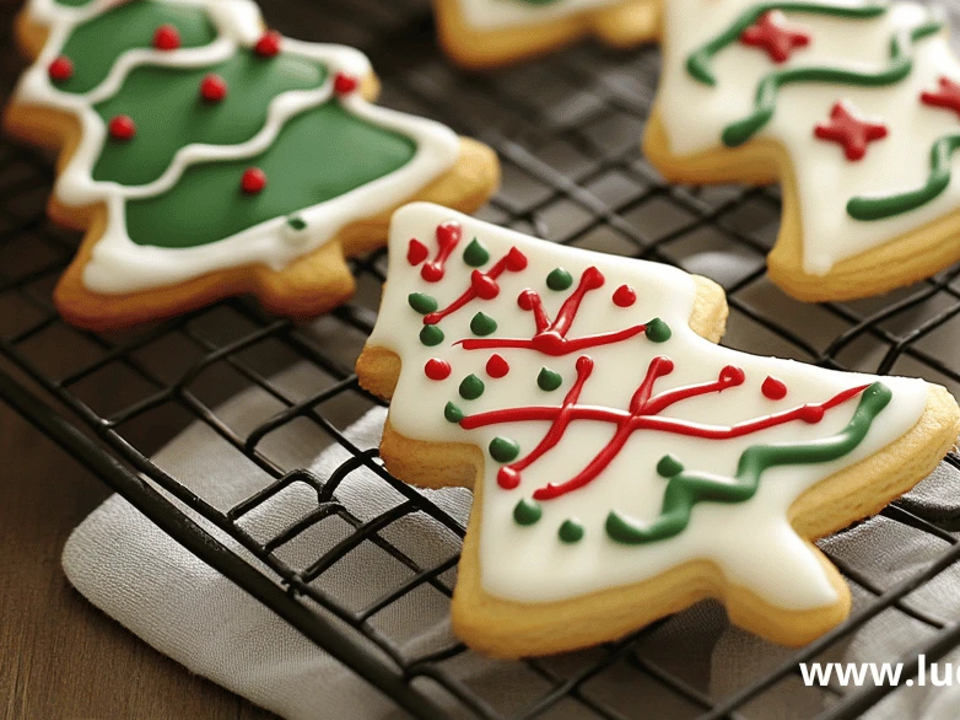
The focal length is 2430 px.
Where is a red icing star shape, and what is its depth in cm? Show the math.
Position in the image: (848, 132)
Edges: (818, 123), (884, 138)
Span in the image = sqrt((884 - 818)**2 + (138 - 123)**2) = 68 px
True span ~ 1.1 cm
Depth = focal length * true span / span in the image = 2430 * 1.1 / 68 = 39.3 cm
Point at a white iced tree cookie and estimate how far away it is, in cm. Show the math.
Position in the image: (625, 441)
Edges: (368, 340), (851, 521)
Span in the image = sqrt((851 - 368)**2 + (521 - 340)**2) = 516 px
True span ~ 7.3 cm
Depth = focal length * true span / span in the image = 2430 * 7.3 / 516 = 34.4 cm
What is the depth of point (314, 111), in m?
0.397
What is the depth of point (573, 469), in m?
0.340
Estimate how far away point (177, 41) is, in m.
0.406
